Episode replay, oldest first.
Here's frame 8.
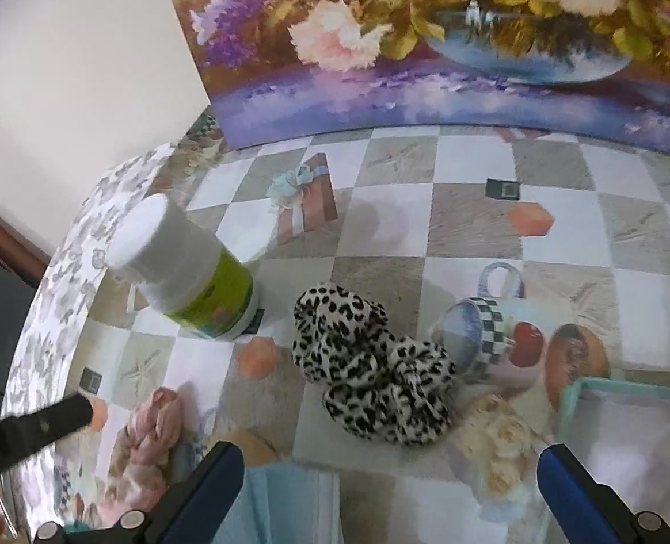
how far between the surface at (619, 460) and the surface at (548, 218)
16.1 centimeters

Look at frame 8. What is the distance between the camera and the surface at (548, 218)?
20.7 centimeters

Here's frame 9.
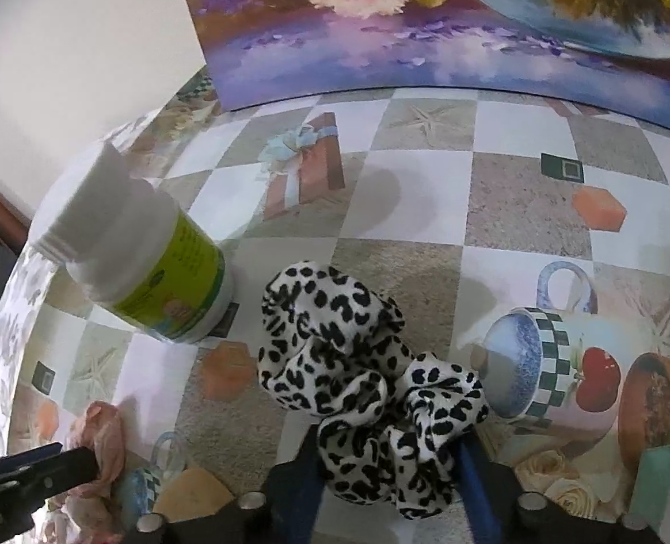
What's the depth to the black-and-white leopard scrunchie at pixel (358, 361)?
10.8 centimeters

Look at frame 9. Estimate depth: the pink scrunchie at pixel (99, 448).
13.8 centimeters

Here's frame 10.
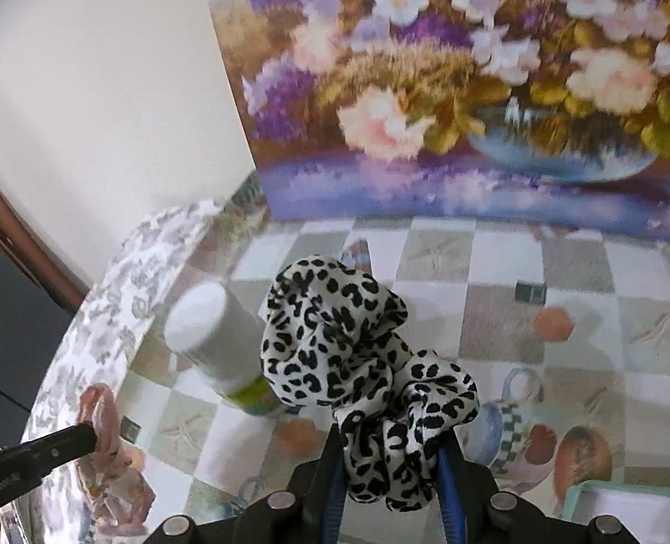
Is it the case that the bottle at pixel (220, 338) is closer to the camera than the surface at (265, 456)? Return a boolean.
true

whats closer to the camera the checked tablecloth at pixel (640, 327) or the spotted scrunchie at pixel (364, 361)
the spotted scrunchie

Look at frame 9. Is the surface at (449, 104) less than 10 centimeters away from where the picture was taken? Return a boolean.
false

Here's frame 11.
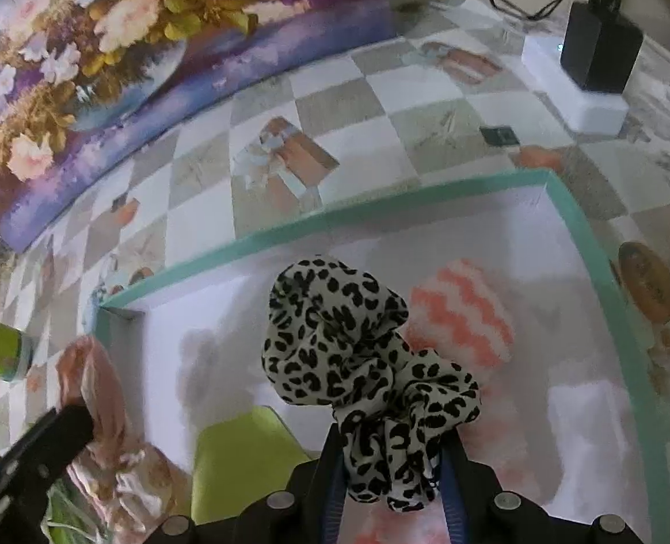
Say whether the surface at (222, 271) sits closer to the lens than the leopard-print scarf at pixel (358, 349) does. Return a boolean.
false

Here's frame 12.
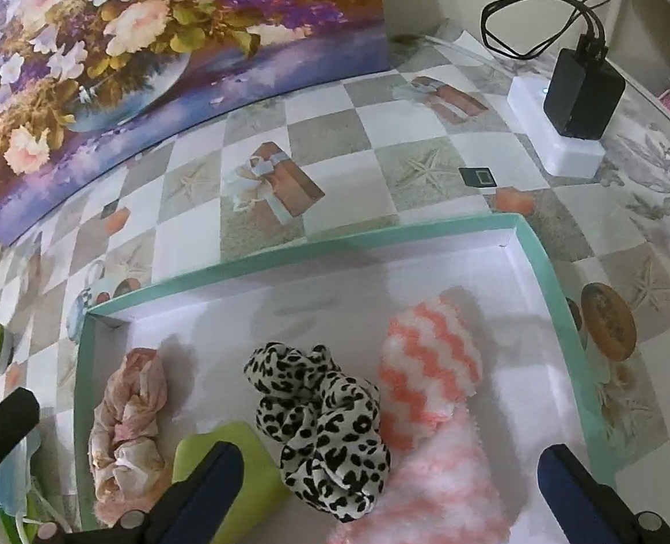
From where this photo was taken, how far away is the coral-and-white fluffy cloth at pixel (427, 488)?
12.1 centimeters

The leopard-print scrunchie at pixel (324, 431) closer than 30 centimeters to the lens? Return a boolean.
true

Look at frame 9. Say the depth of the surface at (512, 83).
20.8 centimeters

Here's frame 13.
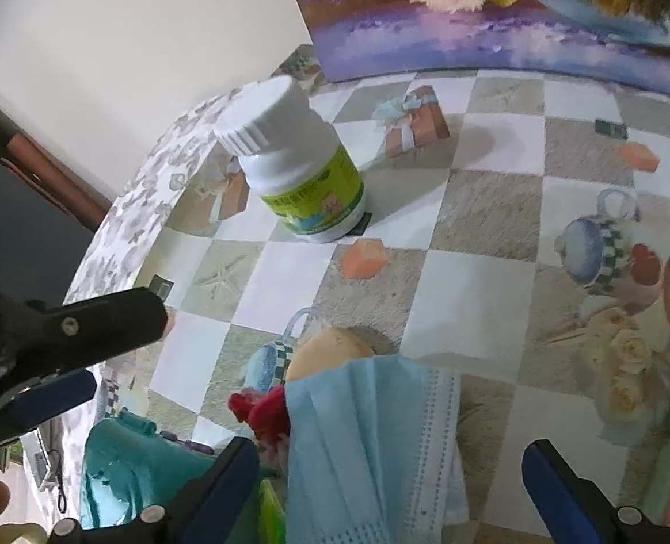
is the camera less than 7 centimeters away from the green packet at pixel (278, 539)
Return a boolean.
false

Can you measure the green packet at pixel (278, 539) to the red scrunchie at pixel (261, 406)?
6.0 centimeters

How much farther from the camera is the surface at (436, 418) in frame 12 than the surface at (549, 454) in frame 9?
3.8 centimeters

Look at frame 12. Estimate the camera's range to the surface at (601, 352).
16.1 centimeters

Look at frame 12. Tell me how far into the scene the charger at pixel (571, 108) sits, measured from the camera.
19.3 centimeters

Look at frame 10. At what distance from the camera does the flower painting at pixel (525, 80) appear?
22.5 centimeters

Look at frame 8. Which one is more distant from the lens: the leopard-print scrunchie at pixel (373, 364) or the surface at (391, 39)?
the surface at (391, 39)

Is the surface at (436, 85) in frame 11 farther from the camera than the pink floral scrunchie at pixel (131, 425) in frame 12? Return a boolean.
true

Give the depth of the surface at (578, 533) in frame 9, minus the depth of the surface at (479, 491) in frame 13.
-7.8 centimeters

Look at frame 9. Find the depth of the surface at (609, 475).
8.5 centimeters

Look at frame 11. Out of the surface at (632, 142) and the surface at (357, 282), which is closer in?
the surface at (357, 282)

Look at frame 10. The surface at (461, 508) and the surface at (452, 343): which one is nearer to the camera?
the surface at (461, 508)

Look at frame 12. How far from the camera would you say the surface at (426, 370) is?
14.7 centimeters

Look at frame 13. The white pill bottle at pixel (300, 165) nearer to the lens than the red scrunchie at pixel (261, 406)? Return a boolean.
false

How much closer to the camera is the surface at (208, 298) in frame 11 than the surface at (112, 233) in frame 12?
7.9 centimeters

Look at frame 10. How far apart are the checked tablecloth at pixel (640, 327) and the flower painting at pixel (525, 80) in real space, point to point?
21.4 centimeters

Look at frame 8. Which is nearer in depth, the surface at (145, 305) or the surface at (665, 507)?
the surface at (665, 507)

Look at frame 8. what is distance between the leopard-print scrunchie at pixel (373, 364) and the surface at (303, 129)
26.5 centimeters

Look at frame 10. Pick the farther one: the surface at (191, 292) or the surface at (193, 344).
the surface at (191, 292)

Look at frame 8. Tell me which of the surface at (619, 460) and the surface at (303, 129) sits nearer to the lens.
the surface at (619, 460)

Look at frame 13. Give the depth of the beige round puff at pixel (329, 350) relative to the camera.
17.5 centimeters

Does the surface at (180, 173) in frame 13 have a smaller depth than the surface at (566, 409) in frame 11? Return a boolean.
false

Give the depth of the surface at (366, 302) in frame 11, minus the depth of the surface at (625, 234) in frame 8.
-6.6 centimeters

